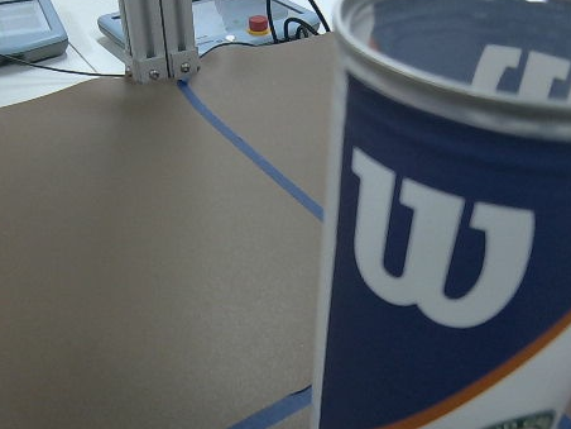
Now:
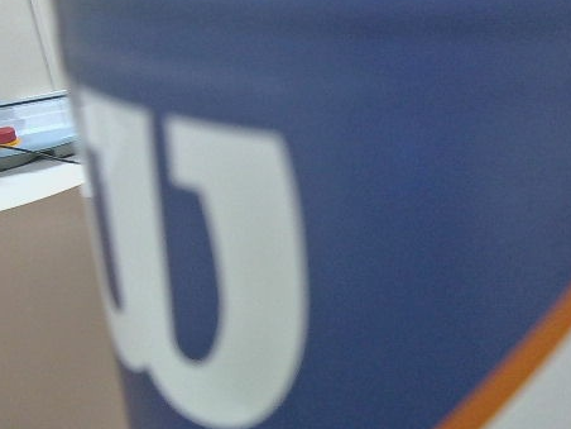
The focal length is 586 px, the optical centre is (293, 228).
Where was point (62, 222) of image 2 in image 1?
[65, 117]
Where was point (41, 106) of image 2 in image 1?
[1, 10]
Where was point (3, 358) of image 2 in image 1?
[42, 226]
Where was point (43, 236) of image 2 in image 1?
[50, 129]
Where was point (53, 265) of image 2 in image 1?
[66, 153]
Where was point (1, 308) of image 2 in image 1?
[29, 187]
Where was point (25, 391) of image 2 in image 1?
[69, 250]
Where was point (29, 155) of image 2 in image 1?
out of view
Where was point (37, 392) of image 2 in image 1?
[79, 250]
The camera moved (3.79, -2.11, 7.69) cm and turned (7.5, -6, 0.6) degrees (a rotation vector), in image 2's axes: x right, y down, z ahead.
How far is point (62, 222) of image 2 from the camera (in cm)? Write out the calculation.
In image 1: (65, 117)
Lens distortion: small
Without the rotation = (65, 117) rotated by (-7.5, 6, -0.6) degrees = (135, 199)
Disparity in x = 135 - 62 = 73 px
Pixels from centre = 135 - 293 = -158 px
Depth = (focal length × move right - pixels from centre × move ahead) / disparity = (586 × 3.79 - (-158) × 7.69) / 73 = (2220.94 - (-1215.02)) / 73 = 3435.96 / 73 = 47.1 cm
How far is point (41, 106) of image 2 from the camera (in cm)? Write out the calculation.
In image 1: (1, 10)
Lens distortion: small
Without the rotation = (1, 10) rotated by (-7.5, 6, -0.6) degrees = (82, 104)
Disparity in x = 82 - 41 = 41 px
Pixels from centre = 82 - 293 = -211 px
Depth = (focal length × move right - pixels from centre × move ahead) / disparity = (586 × 3.79 - (-211) × 7.69) / 41 = (2220.94 - (-1622.59)) / 41 = 3843.53 / 41 = 93.7 cm
